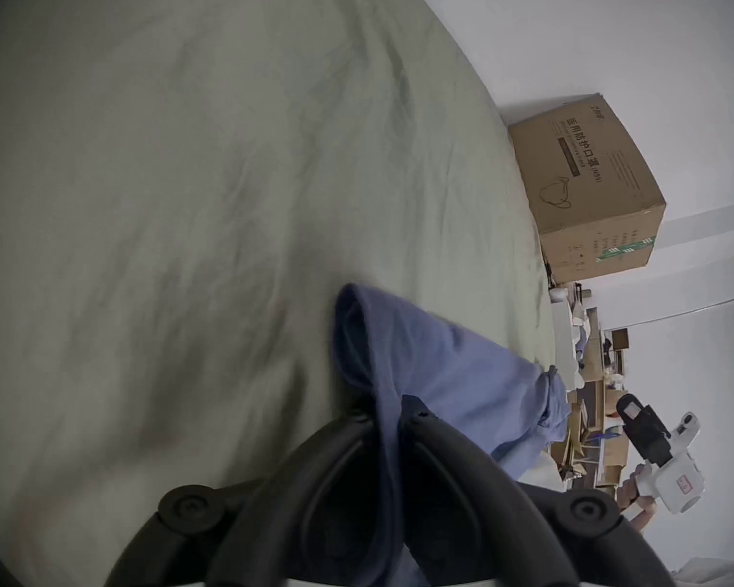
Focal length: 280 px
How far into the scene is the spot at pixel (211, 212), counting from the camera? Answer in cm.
8.6 centimeters
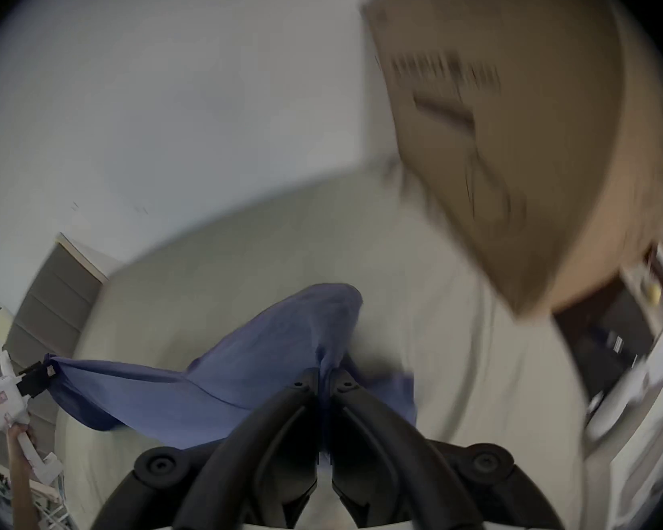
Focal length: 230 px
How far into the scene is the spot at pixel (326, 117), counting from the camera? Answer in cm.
57.0 centimeters
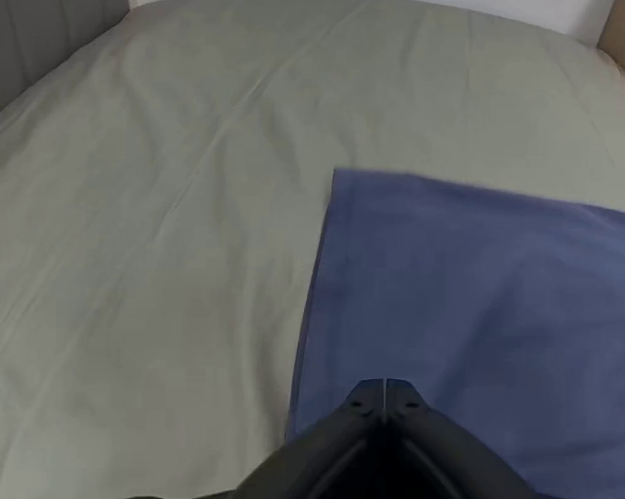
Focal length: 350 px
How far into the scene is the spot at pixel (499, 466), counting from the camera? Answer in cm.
5.9 centimeters
